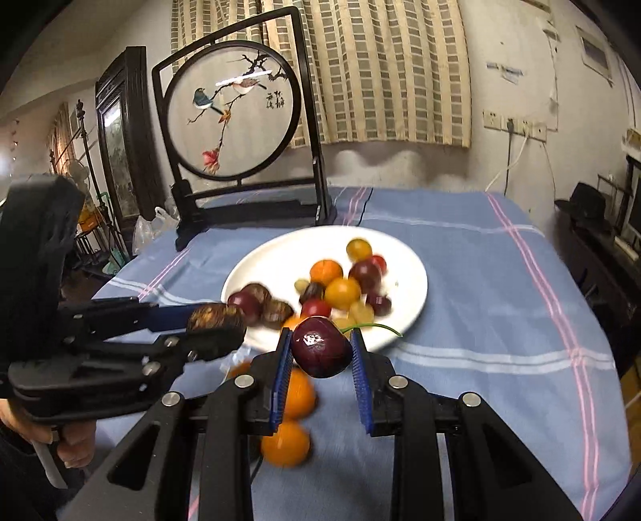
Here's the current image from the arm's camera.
**How much distance separates the camera from point column 181, row 178?**
489 millimeters

**What's the straight distance from point column 248, row 94 over to point column 181, row 178?**
263 millimeters

**how far between point column 162, row 115 and point column 355, row 116**
721 millimeters

**depth from camera for point column 382, row 322**
262 millimeters

**point column 527, row 294 further than 120 millimeters from cam
(yes/no)**
yes

**Let me know the depth of point column 162, row 115.**
367 millimeters

